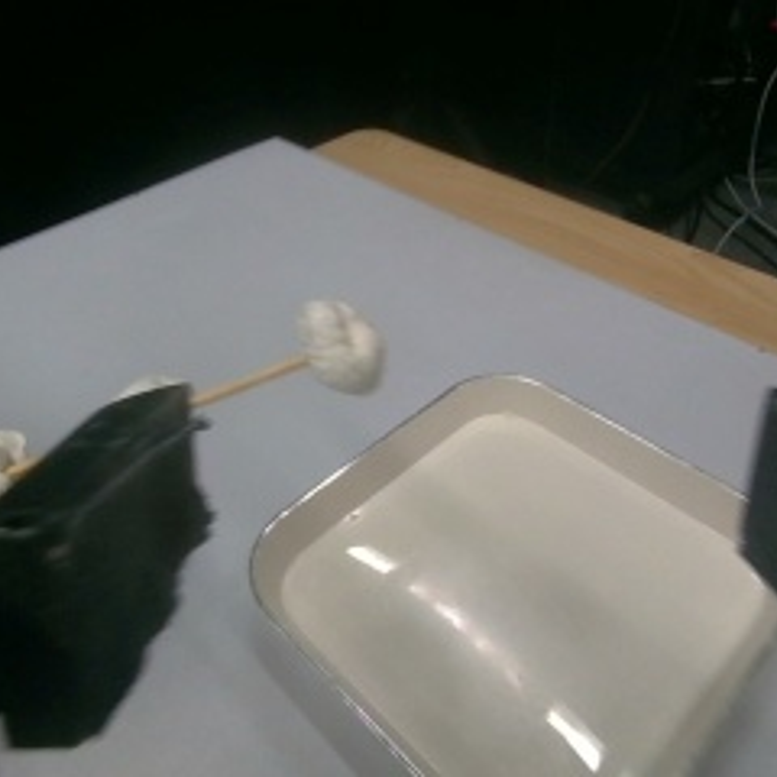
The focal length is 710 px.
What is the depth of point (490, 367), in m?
0.344
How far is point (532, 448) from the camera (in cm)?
29.9
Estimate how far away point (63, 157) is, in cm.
60.5
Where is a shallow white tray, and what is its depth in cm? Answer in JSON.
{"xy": [522, 610], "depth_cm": 24.4}
